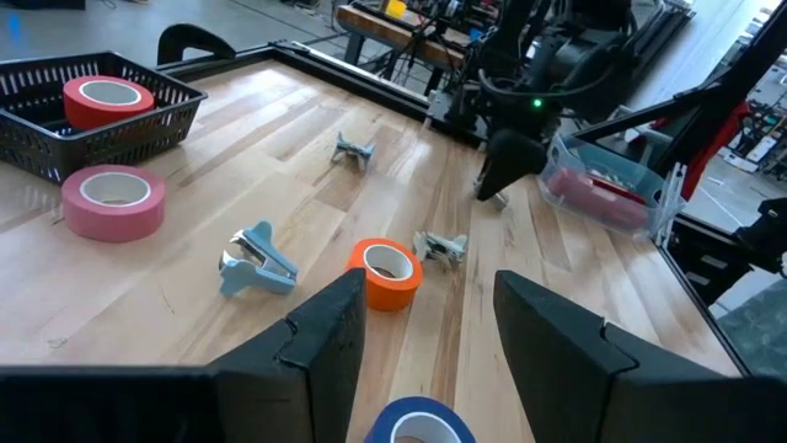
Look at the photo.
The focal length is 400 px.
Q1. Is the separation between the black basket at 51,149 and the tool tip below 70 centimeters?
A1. Yes.

